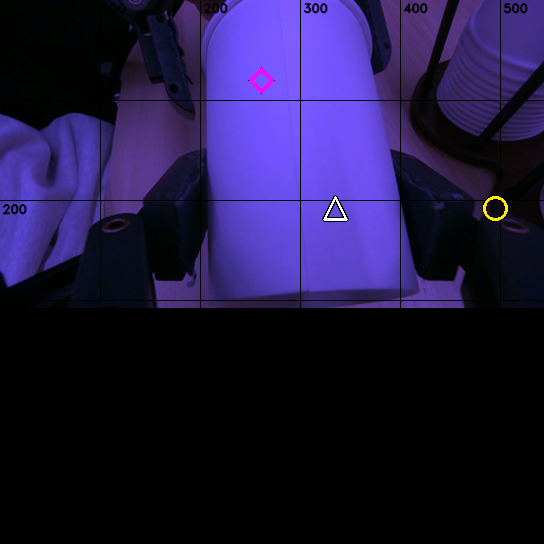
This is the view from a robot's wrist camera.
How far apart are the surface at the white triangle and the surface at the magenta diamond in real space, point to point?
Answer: Somewhere around 4.0 cm.
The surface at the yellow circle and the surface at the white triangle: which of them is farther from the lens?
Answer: Looks like the surface at the yellow circle.
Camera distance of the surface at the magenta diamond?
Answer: Around 7.7 cm.
